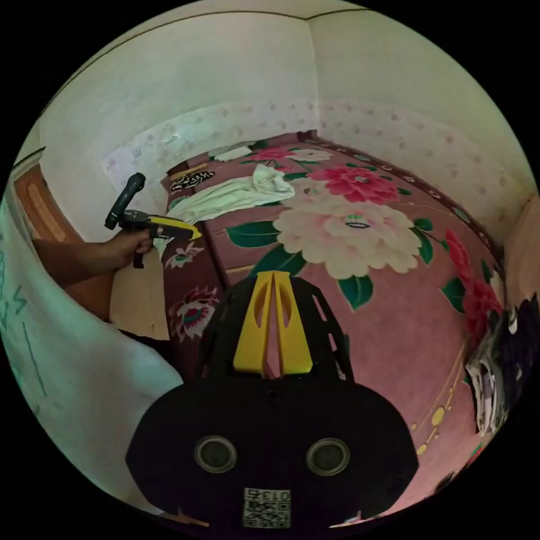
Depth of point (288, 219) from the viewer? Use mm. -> Estimated at 722 millimetres.
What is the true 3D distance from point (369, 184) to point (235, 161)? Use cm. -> About 144.1 centimetres.
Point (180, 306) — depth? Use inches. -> It's 19.6 inches away.
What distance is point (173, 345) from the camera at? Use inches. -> About 16.6 inches from the camera.
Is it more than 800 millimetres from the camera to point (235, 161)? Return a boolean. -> true
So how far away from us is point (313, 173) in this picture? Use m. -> Estimated at 1.063 metres.
